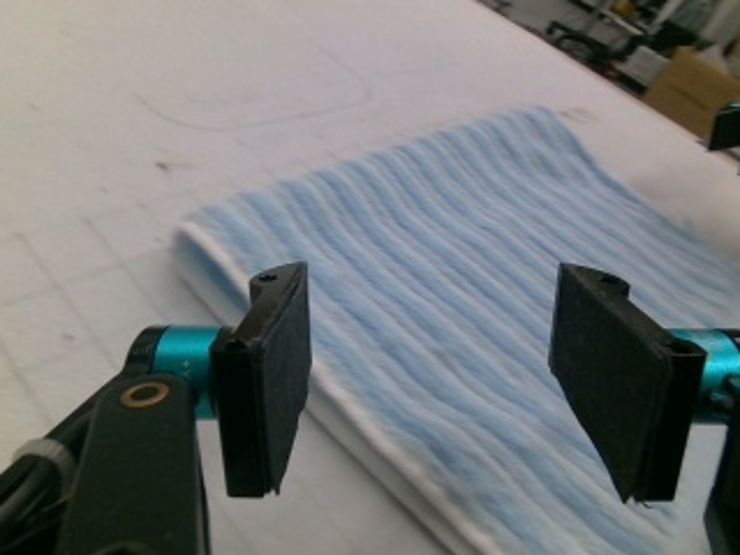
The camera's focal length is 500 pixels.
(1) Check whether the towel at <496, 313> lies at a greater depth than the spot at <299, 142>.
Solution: no
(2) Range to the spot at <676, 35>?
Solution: roughly 302.0 cm
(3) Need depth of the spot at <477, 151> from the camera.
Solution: roughly 28.5 cm
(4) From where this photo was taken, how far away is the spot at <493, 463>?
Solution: roughly 15.9 cm
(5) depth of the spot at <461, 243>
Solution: roughly 23.5 cm
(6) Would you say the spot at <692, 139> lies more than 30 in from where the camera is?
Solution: no
